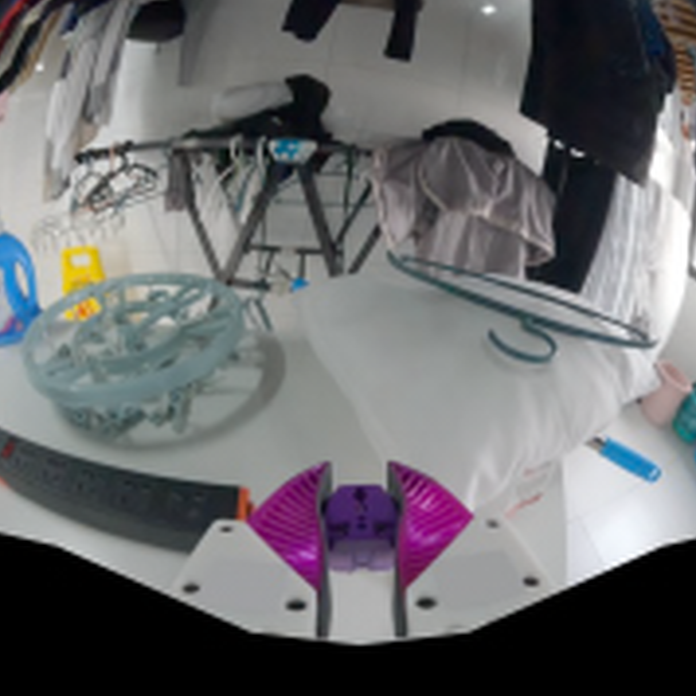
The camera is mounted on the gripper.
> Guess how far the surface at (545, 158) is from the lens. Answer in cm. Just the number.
96.8
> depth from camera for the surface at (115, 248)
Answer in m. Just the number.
1.379
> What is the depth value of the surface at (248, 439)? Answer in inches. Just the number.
12.9
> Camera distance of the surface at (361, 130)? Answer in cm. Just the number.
126.3
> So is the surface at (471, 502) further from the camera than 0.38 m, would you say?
nope
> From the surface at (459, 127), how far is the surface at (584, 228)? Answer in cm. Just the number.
56.3
